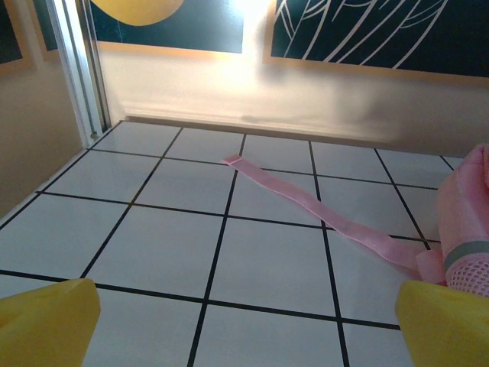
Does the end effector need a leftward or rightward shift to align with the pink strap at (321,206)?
That's right.
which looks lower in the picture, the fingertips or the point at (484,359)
In the picture, the point at (484,359) appears lower than the fingertips.
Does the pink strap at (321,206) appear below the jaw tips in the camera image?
No.
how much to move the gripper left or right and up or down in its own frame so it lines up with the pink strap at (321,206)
It's 8.3 cm right and 9.6 cm down in the gripper's frame.
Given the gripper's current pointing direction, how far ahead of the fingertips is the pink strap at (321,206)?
21.8 cm from the fingertips.
